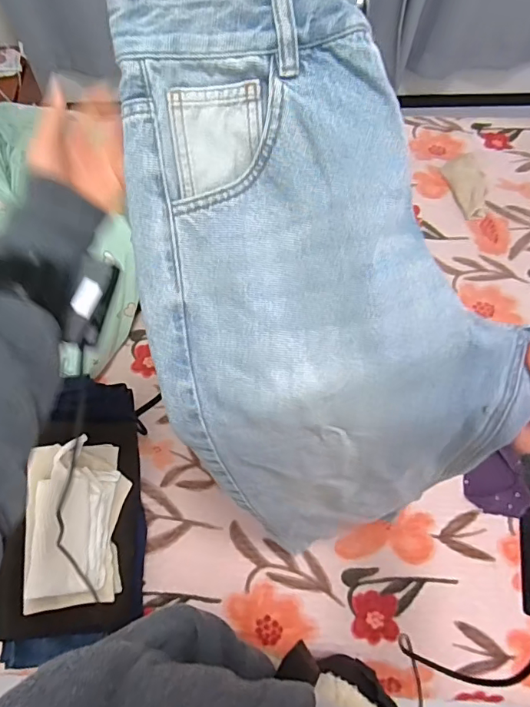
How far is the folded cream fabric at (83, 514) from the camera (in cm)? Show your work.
Opposite edges: (82, 435), (73, 607)
True size ≈ 30.1 cm
Size in pixels = sqrt((82 - 73)^2 + (607 - 435)^2) = 172 px
Focal length ≈ 480 px
Depth = focal length * true size / size in pixels = 480 * 30.1 / 172 = 84.0 cm
